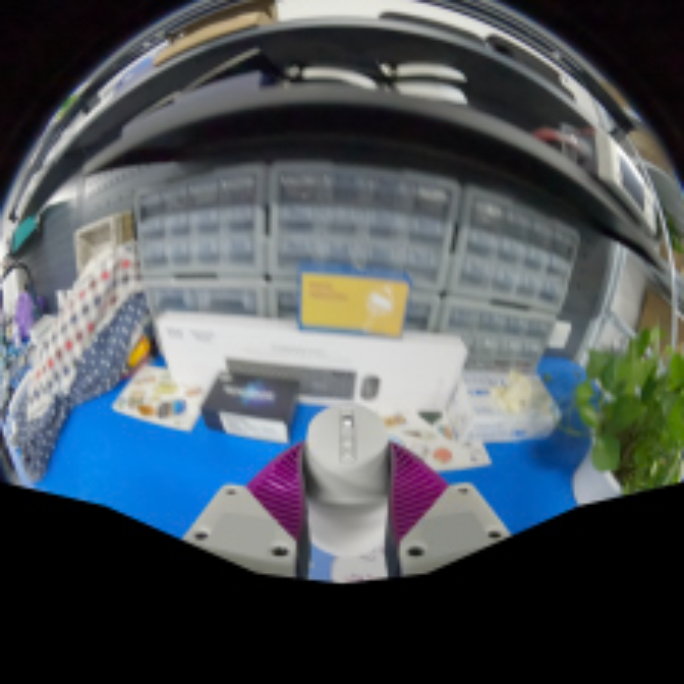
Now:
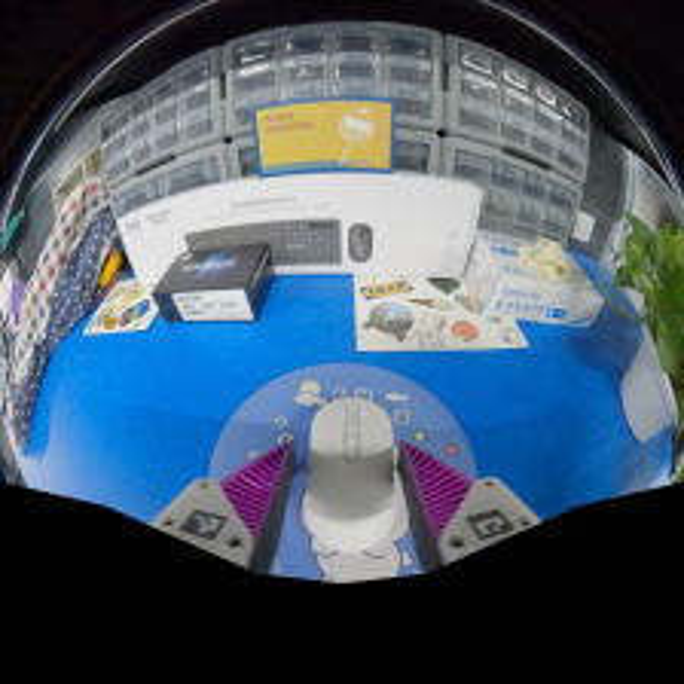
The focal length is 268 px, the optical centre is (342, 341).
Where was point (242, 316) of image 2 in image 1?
[279, 439]
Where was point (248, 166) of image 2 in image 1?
[284, 307]
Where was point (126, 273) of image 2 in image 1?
[155, 361]
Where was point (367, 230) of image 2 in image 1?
[377, 380]
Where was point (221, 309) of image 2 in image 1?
[262, 432]
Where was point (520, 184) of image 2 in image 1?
[501, 328]
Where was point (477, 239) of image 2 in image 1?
[460, 382]
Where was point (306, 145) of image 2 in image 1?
[339, 313]
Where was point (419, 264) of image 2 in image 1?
[413, 400]
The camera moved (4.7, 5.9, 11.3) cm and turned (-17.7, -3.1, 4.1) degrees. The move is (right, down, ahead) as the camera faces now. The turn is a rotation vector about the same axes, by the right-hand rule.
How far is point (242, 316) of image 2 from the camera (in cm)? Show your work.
Same point in image 1: (279, 439)
Lens distortion: too large to triangulate
Depth by eye ≈ 29.1 cm
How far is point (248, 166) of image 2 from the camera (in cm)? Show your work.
Same point in image 1: (284, 307)
Lens distortion: too large to triangulate
Depth by eye ≈ 29.0 cm
